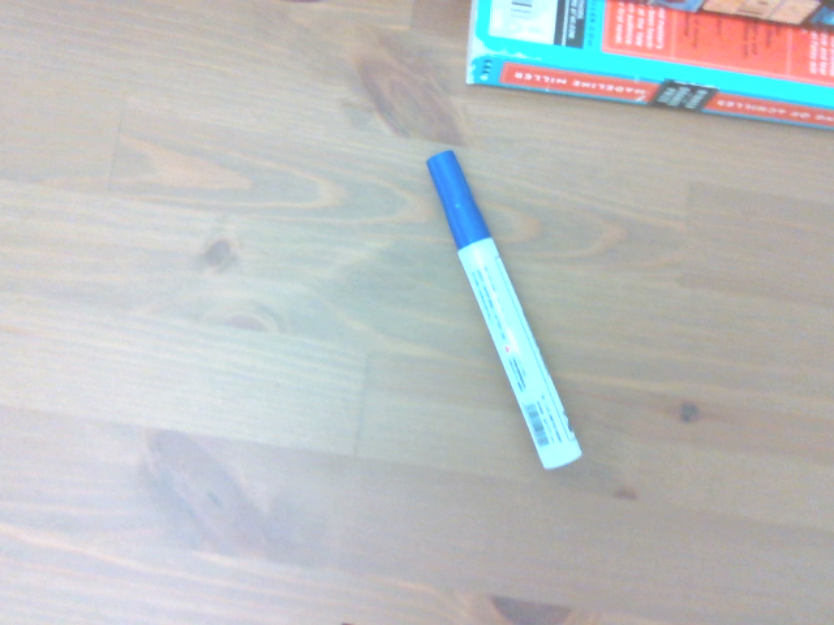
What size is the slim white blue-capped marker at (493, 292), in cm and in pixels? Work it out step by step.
True span ≈ 13.7 cm
Endpoints: (436, 154), (565, 466)
Span in the image = sqrt((565 - 436)^2 + (466 - 154)^2) = 338 px
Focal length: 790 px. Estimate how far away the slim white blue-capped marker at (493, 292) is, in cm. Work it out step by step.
Distance = focal length * true span / span in the image = 790 * 13.7 / 338 = 32.0 cm
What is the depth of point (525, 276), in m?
0.336
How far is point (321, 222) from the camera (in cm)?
33.5
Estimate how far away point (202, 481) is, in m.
0.324
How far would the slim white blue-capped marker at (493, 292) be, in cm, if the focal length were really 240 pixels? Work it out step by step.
Distance = focal length * true span / span in the image = 240 * 13.7 / 338 = 9.7 cm
